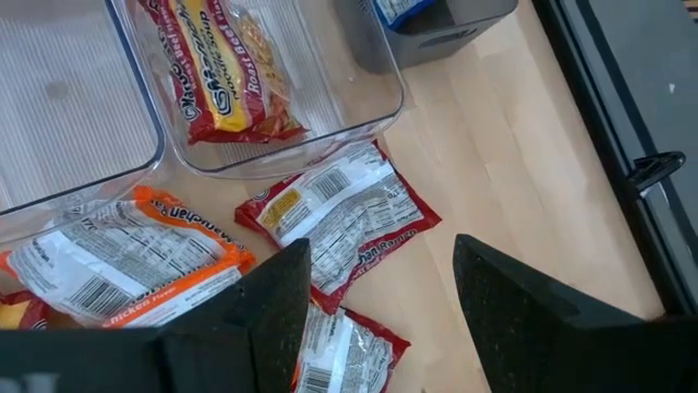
range delta the point at (570, 120) minus the point at (45, 319)	6.9 inches.
the point at (392, 235) depth	12.7 inches.
distance from the point at (27, 162) to the point at (483, 102)	16.5 inches.
range to the point at (252, 168)	12.3 inches.
direct distance the point at (502, 324)–the point at (570, 120)	16.2 inches.
